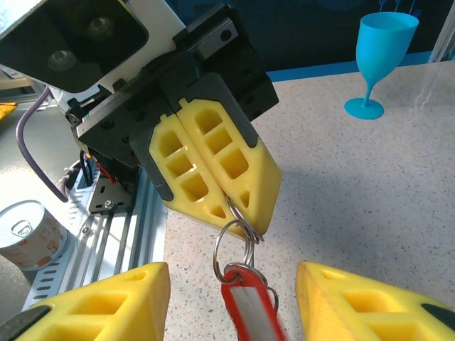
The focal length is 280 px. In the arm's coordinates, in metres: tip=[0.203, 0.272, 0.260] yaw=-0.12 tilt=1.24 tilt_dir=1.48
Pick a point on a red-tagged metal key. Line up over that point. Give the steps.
Red-tagged metal key: at (247, 300)
Where the gripper would land: (235, 294)
Gap right in the image: about 0.004 m
Gap up in the image: about -0.002 m
Image right, in the arm's axes = (cos(yaw), sin(yaw)) = (cos(-0.12), sin(-0.12)) = (0.993, -0.120)
Image up, in the arm's axes = (-sin(yaw), cos(yaw)) = (0.120, 0.993)
Move = gap right * image right + gap up * image up = 0.004 * (0.993, -0.120) + (-0.002) * (0.120, 0.993) = (0.004, -0.002) m
Target = tip + move = (0.203, 0.272) + (0.004, -0.002) = (0.207, 0.270) m
Length of the move = sqrt(0.004^2 + (-0.002)^2) = 0.004 m
Lined up before the move (within 0.02 m)? 0.004 < 0.02, so yes
